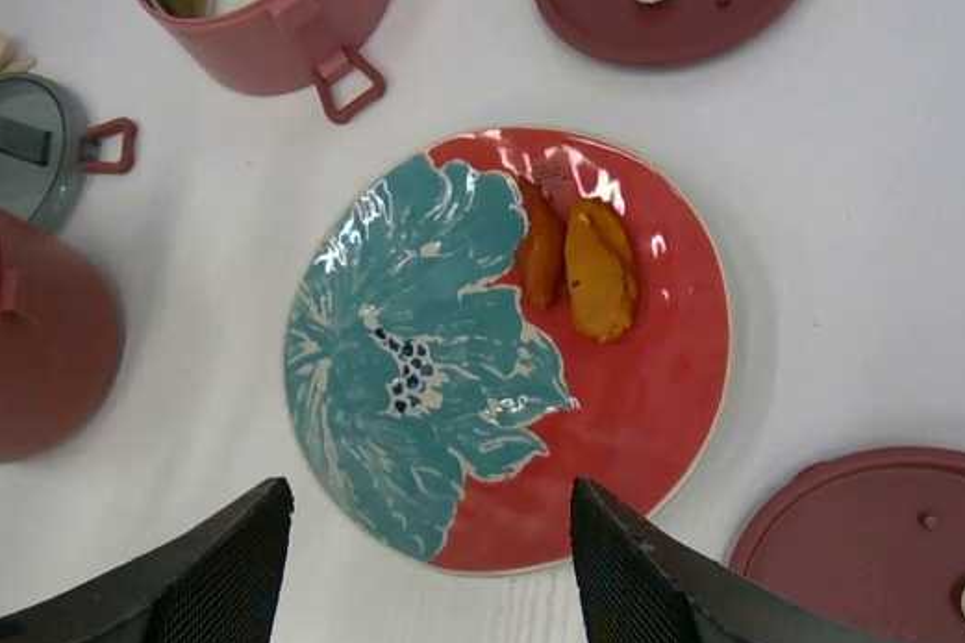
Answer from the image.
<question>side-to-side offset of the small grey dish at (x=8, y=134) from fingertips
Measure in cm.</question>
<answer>27.0 centimeters to the left</answer>
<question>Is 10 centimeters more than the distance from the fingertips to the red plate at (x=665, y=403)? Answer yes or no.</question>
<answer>No</answer>
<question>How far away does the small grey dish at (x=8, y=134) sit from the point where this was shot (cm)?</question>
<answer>45.4 centimeters</answer>
